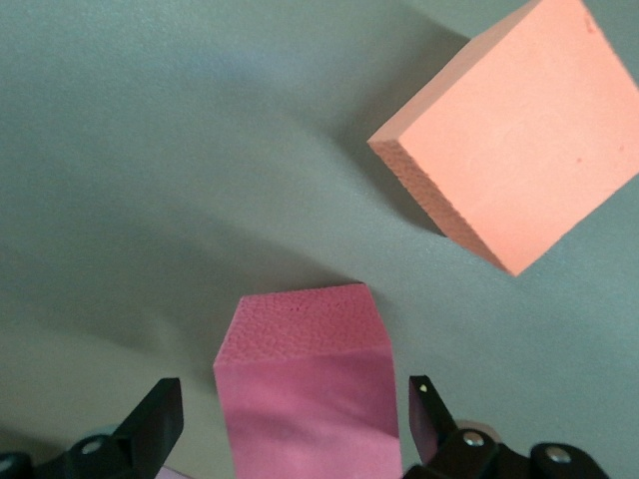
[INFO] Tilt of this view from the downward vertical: 13 deg
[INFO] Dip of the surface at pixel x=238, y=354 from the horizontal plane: 89 deg
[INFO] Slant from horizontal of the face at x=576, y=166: 1 deg
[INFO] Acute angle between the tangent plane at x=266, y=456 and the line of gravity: 89 deg
